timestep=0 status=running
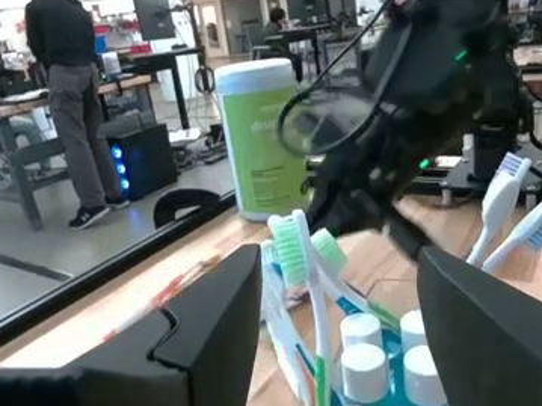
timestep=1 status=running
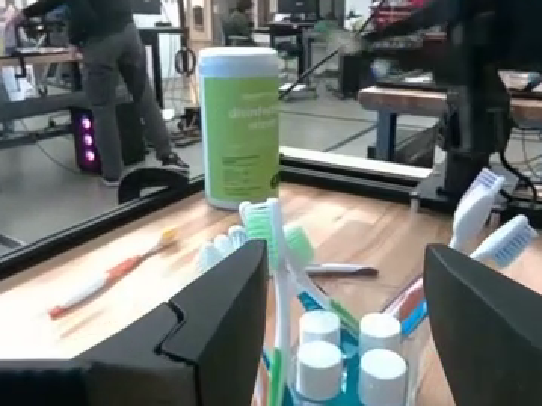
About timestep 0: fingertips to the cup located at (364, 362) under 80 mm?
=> Nope
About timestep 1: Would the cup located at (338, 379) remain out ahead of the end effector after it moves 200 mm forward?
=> Nope
